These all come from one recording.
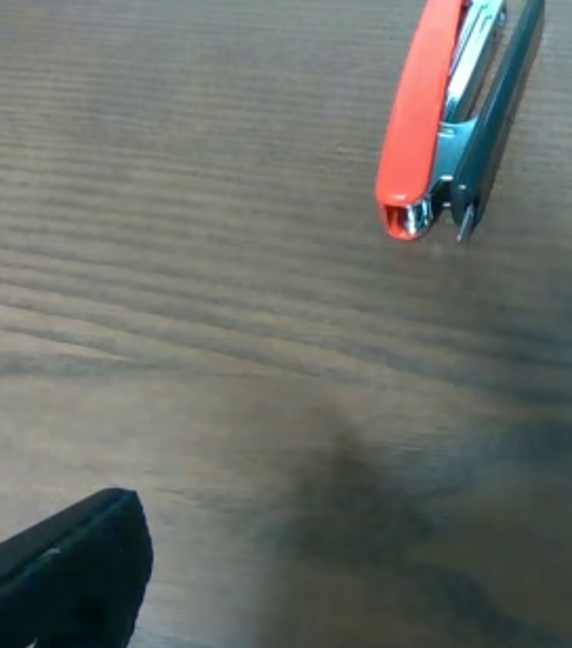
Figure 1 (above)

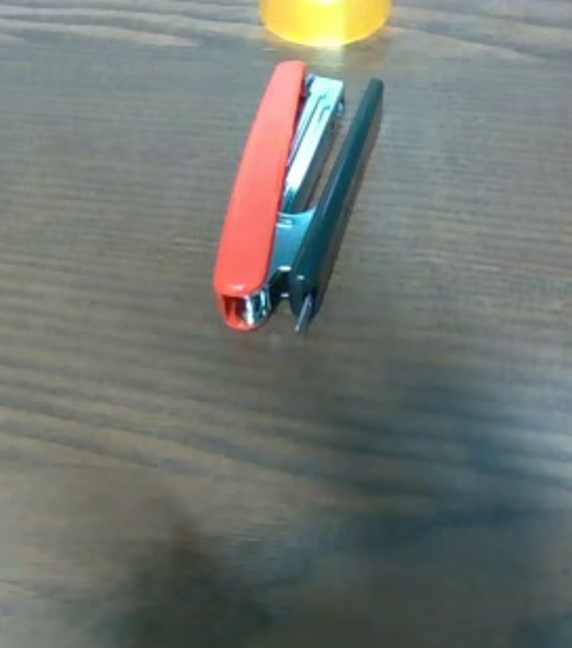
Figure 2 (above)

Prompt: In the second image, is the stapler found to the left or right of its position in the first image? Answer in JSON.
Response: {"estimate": "left"}

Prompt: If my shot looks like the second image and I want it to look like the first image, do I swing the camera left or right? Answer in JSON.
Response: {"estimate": "left"}

